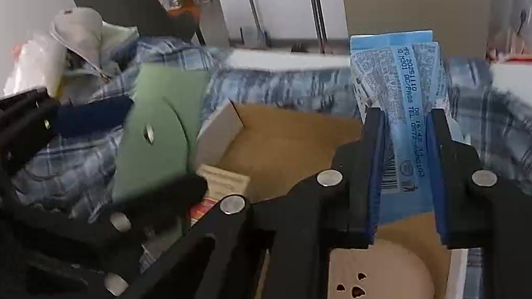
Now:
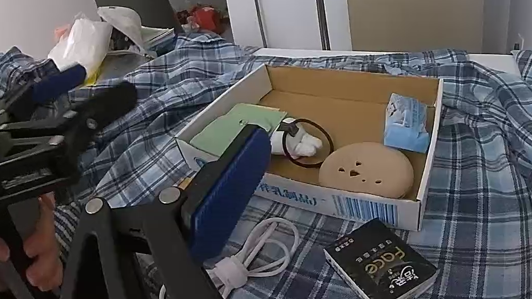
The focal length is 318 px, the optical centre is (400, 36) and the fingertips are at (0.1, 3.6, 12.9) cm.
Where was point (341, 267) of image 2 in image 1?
out of view
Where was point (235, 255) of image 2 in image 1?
out of view
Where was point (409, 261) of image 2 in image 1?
out of view
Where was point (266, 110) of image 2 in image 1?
[234, 179]
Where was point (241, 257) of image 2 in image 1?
out of view
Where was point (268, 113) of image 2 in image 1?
[236, 185]
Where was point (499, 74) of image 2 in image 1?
out of view
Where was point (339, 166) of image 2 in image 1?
[338, 281]
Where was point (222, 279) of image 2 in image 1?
out of view
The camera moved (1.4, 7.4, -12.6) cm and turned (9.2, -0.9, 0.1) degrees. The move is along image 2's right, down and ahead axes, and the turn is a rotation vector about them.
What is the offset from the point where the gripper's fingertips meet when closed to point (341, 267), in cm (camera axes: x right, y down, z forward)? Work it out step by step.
In image 1: out of view, so can't triangulate
Depth ≈ 16.3 cm
Right of the camera ≈ -3.8 cm
Down from the camera ≈ 15.0 cm
From the fingertips = (right, down, depth) - fingertips = (-3.8, 15.0, 16.3) - (0.1, 3.6, 12.9) = (-3.9, 11.4, 3.4) cm
Between the fingers? no
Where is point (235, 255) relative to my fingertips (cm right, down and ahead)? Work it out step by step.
In image 1: out of view, so can't triangulate
Depth ≈ 16.6 cm
Right of the camera ≈ -11.9 cm
Down from the camera ≈ 15.9 cm
From the fingertips = (right, down, depth) - fingertips = (-11.9, 15.9, 16.6) - (0.1, 3.6, 12.9) = (-12.0, 12.3, 3.7) cm
Between the fingers? no
